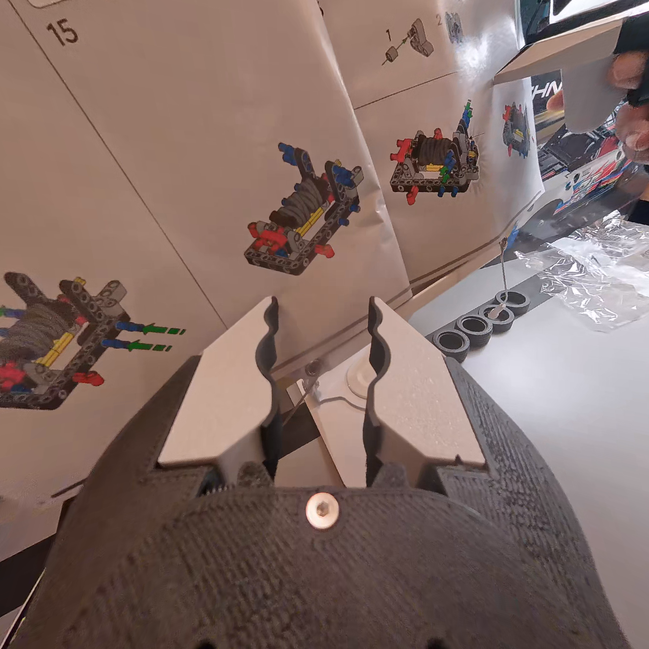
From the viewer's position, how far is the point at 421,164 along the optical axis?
0.563 feet

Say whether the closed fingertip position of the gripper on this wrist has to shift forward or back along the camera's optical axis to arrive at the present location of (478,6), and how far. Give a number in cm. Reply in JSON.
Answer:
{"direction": "forward", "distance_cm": 2.2}

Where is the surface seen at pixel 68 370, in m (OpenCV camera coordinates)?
(-0.115, 0.021, 0.123)

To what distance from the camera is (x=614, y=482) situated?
0.743 feet

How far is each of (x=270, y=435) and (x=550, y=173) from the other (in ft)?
1.695

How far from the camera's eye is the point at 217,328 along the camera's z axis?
14.0cm

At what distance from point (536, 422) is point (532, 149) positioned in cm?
25.9

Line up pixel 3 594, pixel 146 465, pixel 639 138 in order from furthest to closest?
pixel 3 594, pixel 639 138, pixel 146 465

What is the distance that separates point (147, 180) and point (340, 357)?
0.417 feet

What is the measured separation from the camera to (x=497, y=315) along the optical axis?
1.224 feet

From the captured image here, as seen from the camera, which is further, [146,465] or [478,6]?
[478,6]

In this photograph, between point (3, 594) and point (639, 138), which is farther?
point (3, 594)

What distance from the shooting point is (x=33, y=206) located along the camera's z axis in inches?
4.11

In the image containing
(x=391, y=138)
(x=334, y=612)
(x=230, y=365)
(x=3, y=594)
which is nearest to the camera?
(x=334, y=612)

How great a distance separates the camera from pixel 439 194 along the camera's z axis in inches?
7.10

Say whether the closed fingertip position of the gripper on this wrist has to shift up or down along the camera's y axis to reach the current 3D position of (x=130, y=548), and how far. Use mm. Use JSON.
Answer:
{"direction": "down", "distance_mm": 54}

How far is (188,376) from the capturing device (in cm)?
8.4

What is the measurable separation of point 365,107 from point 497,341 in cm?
31.8

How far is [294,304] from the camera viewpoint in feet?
0.497

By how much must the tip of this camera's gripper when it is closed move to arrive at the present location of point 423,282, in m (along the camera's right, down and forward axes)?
(0.070, -0.015, 0.039)

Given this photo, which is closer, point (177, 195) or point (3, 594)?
point (177, 195)

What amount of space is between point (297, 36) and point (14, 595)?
45.9 centimetres

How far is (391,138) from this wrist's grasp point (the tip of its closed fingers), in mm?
104

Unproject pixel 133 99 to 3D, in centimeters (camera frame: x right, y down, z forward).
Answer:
(-7.5, -8.8, 10.7)

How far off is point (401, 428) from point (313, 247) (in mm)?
108

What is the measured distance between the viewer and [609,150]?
0.384 meters

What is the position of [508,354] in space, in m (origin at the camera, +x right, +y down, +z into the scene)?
(0.227, 0.037, 0.336)
